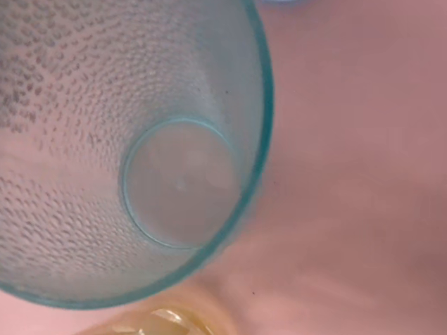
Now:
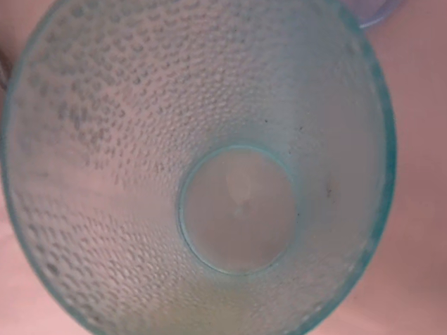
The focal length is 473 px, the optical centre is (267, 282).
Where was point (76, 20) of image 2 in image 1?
out of view
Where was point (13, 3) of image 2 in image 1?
out of view
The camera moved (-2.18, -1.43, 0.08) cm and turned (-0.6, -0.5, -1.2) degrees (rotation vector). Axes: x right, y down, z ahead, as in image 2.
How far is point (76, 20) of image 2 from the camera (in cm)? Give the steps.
Match in image 1: out of view, so can't triangulate
Depth by eye ≈ 9.5 cm
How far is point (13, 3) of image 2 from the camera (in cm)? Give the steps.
Match in image 1: out of view, so can't triangulate
Depth by eye ≈ 20.6 cm
